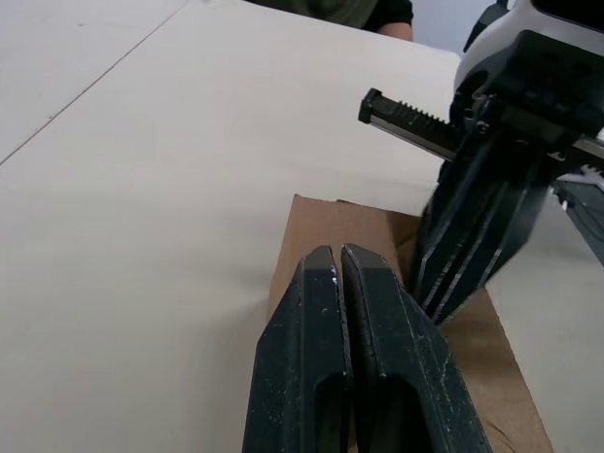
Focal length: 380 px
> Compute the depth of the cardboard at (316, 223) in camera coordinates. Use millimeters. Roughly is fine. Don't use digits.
One hundred twenty-six millimetres.
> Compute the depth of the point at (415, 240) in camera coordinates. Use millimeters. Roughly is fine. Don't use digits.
One hundred nineteen millimetres.
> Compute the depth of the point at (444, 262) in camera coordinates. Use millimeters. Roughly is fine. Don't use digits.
One hundred seven millimetres.
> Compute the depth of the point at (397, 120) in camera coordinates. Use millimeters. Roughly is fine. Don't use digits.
One hundred fifty-four millimetres.
